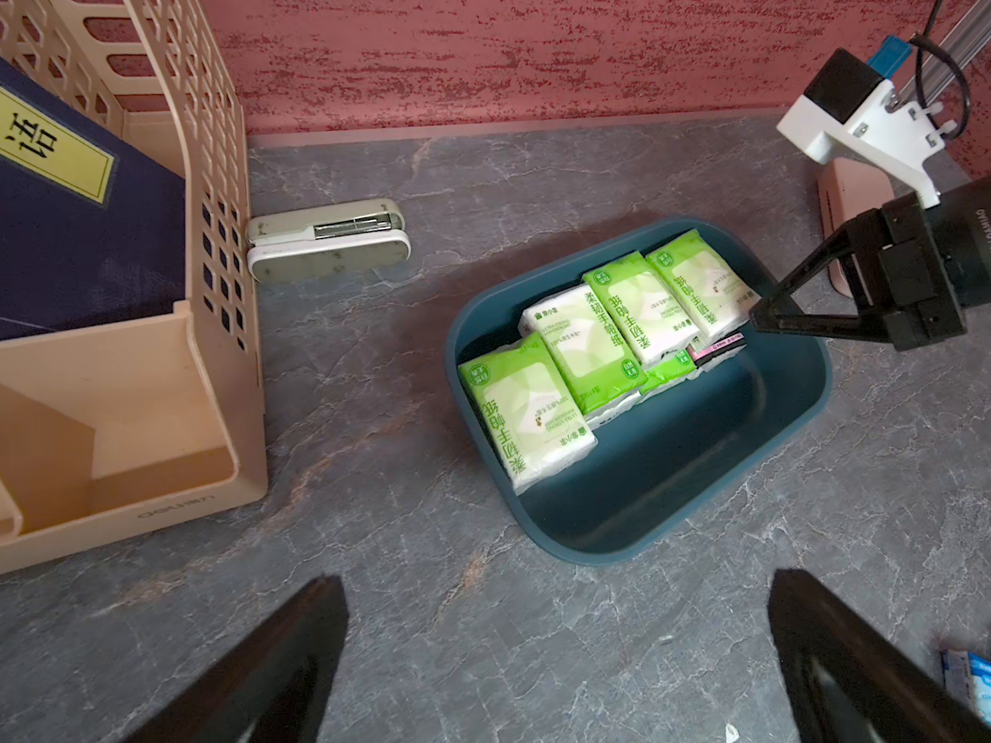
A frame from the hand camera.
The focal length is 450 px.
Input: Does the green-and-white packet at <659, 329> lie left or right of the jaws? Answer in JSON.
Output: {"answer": "right"}
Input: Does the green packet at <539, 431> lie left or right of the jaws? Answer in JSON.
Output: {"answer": "left"}
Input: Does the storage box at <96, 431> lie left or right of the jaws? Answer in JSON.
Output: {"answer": "left"}
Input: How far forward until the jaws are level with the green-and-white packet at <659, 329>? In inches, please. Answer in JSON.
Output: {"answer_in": 8.1}
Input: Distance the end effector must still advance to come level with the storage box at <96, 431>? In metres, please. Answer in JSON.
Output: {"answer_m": 0.137}
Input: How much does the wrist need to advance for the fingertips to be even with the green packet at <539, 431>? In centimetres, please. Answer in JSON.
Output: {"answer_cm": 13.7}
